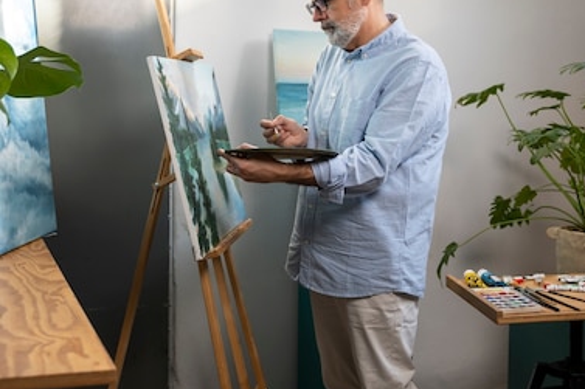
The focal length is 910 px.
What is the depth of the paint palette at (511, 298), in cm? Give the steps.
Edges: (470, 290), (543, 307)
Actual size ≈ 18.1 cm
Size in pixels = sqrt((543 - 470)^2 + (307 - 290)^2) = 75 px
Depth = focal length * actual size / size in pixels = 910 * 18.1 / 75 = 219.6 cm
